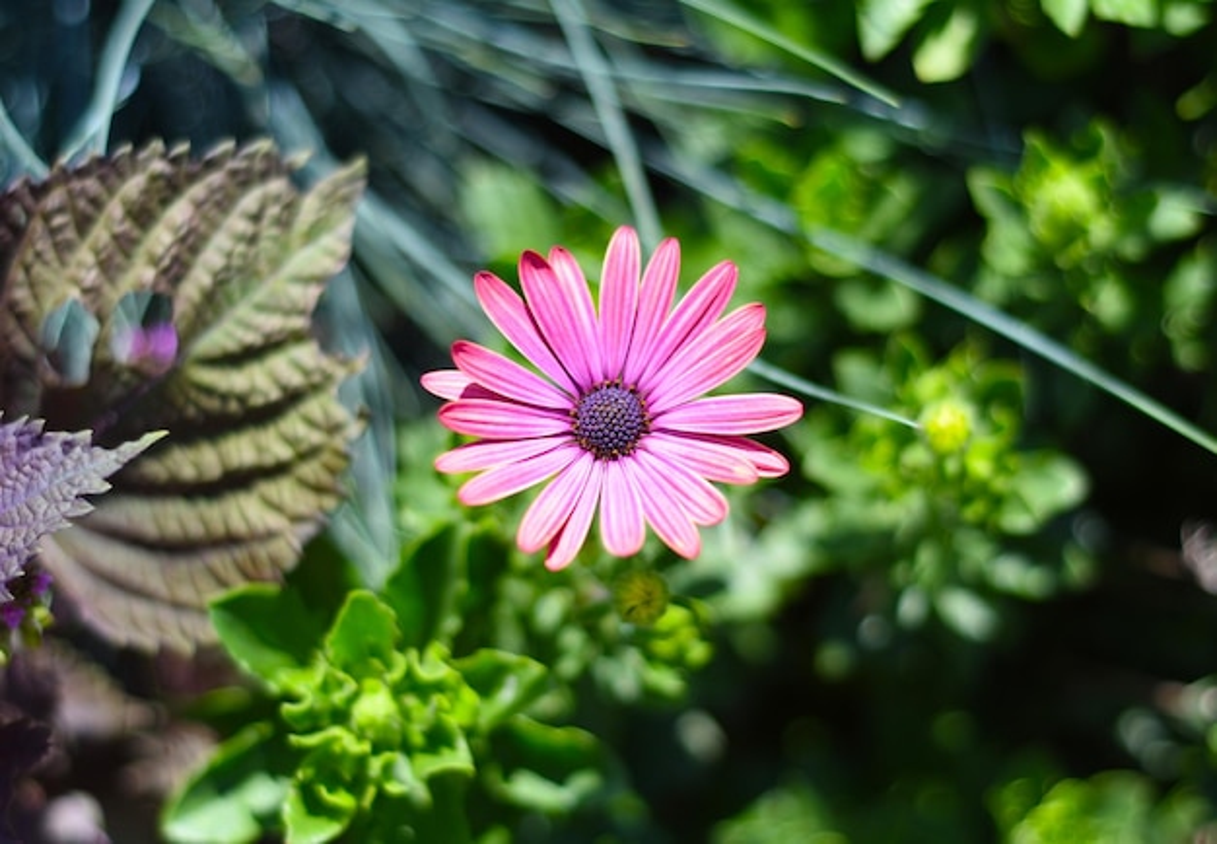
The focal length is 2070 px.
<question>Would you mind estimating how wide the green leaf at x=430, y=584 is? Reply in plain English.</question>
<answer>The real width of the green leaf at x=430, y=584 is roughly 0.012 meters.</answer>
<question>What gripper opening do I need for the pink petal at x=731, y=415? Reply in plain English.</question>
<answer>The pink petal at x=731, y=415 is roughly 0.006 meters across.</answer>
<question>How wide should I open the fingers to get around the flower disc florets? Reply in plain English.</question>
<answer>The flower disc florets measures 0.013 meters across.</answer>
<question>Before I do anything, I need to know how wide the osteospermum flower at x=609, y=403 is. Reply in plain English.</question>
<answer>A grasp on the osteospermum flower at x=609, y=403 requires a jaw opening of about 0.057 meters.</answer>
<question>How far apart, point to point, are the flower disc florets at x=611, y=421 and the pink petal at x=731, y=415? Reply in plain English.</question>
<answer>Straight-line distance, the flower disc florets at x=611, y=421 to the pink petal at x=731, y=415: 0.025 meters.</answer>
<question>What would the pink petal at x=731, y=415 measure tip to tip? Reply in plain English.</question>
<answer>The longest measurement of the pink petal at x=731, y=415 is around 0.024 meters.</answer>
